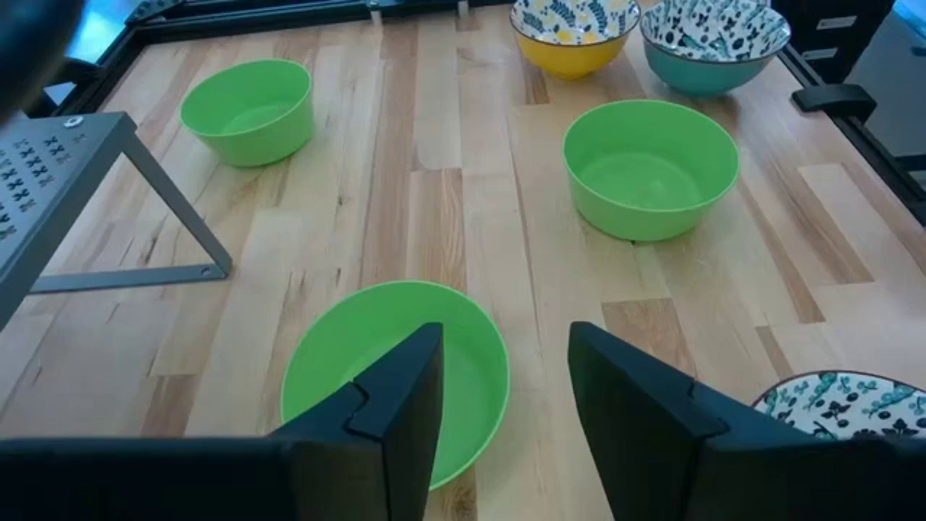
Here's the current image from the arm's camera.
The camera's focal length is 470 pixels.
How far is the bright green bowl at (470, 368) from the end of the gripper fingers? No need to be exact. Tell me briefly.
Measured at the fingertips, my distance to the bright green bowl at (470, 368) is 18 cm.

